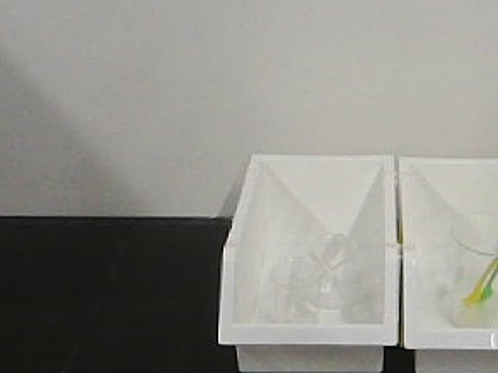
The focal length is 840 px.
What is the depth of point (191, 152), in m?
0.967
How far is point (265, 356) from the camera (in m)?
0.746
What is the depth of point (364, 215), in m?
0.922
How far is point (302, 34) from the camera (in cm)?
90.8
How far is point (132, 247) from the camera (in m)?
0.950
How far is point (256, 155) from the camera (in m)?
0.966
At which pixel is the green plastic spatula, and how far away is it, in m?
(485, 288), 0.831 m
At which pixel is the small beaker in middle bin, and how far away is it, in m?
(476, 237), 0.905 m
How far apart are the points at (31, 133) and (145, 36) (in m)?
0.190
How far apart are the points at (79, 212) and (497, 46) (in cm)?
52.9
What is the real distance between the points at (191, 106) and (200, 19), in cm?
10.3
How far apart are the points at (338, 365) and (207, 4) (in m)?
0.401
